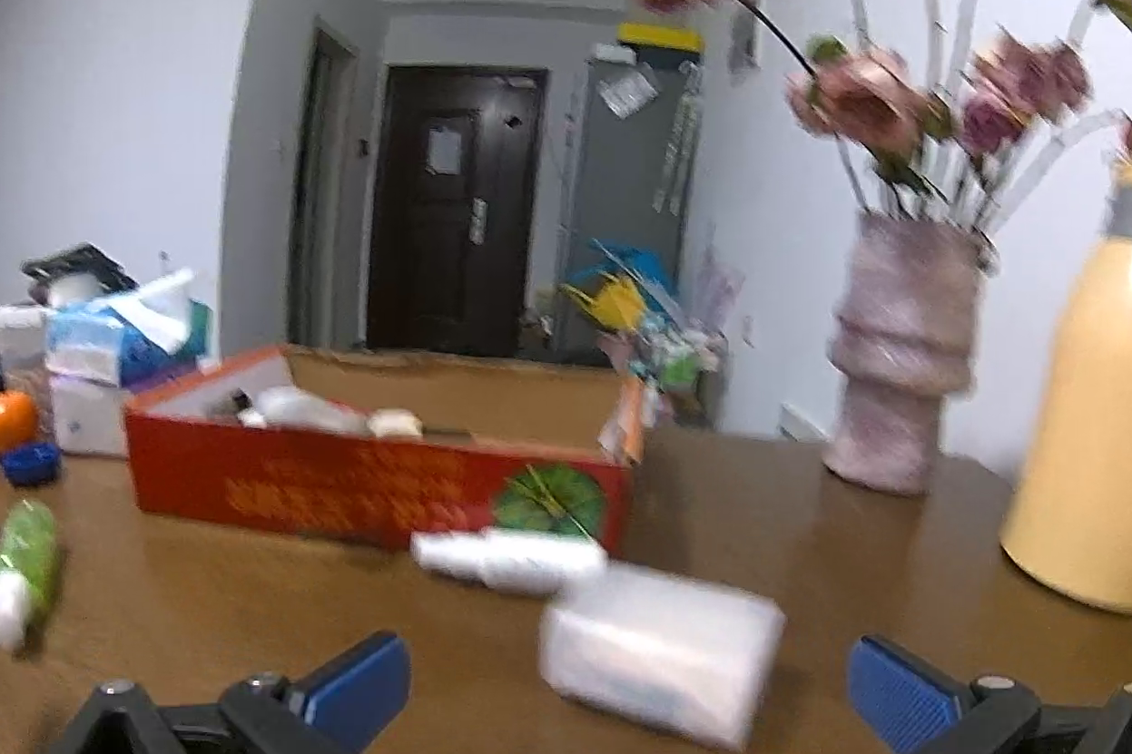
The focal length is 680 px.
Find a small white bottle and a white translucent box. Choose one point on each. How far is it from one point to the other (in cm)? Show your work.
Small white bottle: at (508, 561), depth: about 33.6 cm
White translucent box: at (663, 665), depth: about 24.1 cm
Gap across the image: about 7.8 cm
Depth gap = 33.6 - 24.1 = 9.5 cm
Distance = sqrt(gap across the image^2 + depth gap^2) = sqrt(7.8^2 + 9.5^2) = 12.3 cm
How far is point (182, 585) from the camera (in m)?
0.298
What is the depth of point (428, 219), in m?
4.376
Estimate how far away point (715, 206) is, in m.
2.406
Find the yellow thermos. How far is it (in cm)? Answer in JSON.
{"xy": [1130, 397], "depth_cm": 35.1}
